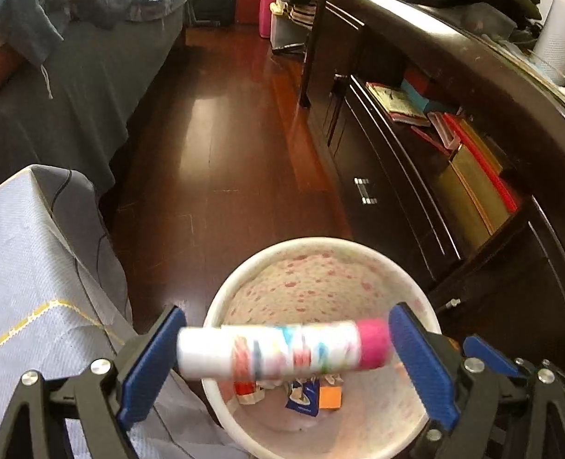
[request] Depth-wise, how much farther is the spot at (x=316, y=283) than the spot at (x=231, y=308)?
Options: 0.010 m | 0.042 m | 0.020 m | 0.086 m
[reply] 0.086 m
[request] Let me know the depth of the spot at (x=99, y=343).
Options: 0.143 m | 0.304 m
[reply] 0.143 m
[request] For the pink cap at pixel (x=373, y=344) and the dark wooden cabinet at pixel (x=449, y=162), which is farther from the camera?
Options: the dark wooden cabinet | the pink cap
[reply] the dark wooden cabinet
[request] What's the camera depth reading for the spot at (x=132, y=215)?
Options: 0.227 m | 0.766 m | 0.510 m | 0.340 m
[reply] 0.766 m
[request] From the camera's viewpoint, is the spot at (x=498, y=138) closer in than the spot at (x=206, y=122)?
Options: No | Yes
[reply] Yes
